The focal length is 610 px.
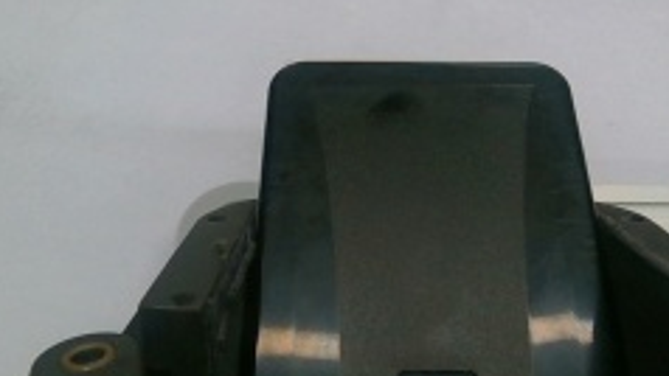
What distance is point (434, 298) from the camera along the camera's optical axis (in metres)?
0.08

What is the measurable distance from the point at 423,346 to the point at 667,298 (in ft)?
0.10

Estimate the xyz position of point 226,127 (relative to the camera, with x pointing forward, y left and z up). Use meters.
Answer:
(0.206, 0.036, 0.020)

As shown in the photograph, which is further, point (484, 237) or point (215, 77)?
point (215, 77)

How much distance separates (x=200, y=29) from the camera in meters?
0.23

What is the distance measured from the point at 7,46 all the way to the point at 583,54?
0.21 m

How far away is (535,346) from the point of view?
77 millimetres

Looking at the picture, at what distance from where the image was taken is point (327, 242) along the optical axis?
0.09 m

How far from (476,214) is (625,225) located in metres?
0.02

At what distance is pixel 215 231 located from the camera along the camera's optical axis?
9.0 cm

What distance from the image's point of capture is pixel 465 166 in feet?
0.31

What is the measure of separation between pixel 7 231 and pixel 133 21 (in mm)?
95

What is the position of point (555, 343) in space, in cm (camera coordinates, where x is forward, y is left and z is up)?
(7.8, -2.9, -2.1)

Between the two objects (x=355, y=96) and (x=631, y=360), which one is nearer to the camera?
(x=631, y=360)

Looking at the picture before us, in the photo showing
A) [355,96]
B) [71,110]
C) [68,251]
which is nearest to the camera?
[355,96]

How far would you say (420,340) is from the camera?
7.8 centimetres

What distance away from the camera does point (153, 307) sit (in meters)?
0.07

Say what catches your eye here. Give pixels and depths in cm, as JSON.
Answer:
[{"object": "black eraser", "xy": [420, 324], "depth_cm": 7.9}]
